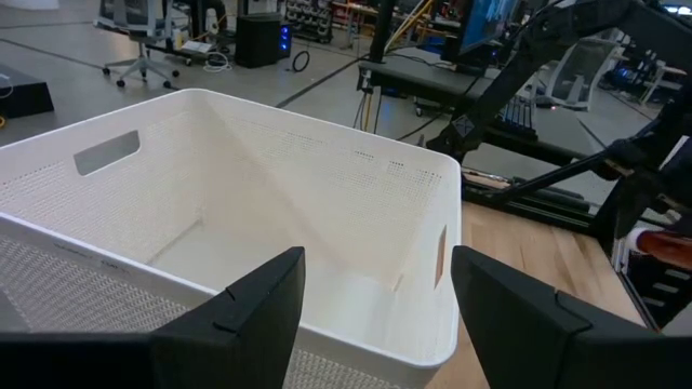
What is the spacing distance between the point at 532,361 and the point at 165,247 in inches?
19.99

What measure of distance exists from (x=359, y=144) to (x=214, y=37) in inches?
184.69

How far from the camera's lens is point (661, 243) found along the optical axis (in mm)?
360

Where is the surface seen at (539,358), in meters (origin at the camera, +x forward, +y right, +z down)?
(0.066, 0.036, 0.031)

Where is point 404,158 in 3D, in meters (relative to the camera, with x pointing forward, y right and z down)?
(0.432, 0.069, -0.049)

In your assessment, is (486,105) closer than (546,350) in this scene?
No

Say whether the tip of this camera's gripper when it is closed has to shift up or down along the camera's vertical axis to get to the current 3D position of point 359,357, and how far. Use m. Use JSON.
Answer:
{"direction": "down", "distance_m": 0.065}

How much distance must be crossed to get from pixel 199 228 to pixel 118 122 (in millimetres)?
209

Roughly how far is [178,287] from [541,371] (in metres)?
0.190

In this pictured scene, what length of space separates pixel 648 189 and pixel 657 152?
13.05 inches

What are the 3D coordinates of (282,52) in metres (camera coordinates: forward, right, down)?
(4.664, -0.884, -1.944)

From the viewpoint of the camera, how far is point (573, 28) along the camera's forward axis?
50.4cm

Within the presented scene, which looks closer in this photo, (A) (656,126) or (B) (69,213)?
(B) (69,213)

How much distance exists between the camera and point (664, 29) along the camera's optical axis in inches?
17.11

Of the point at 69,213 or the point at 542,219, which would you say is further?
the point at 542,219

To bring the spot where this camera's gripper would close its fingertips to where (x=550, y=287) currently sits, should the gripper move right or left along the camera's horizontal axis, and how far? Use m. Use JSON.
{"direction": "right", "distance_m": 0.034}

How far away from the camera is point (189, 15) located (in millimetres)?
4168

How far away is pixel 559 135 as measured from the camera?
1103mm

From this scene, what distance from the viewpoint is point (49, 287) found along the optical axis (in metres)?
0.255

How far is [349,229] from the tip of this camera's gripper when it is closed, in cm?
38.7

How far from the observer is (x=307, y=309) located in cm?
45.6

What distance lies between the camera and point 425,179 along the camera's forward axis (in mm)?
435

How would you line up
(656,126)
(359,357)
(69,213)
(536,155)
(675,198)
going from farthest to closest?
(536,155) → (656,126) → (675,198) → (69,213) → (359,357)

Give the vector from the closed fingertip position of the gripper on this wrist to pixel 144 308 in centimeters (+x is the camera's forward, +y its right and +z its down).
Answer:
(11.7, -14.4, 5.3)

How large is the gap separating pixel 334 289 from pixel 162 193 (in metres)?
0.263

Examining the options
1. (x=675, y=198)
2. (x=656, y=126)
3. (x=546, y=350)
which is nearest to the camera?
(x=546, y=350)

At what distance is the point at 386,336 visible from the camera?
43.6cm
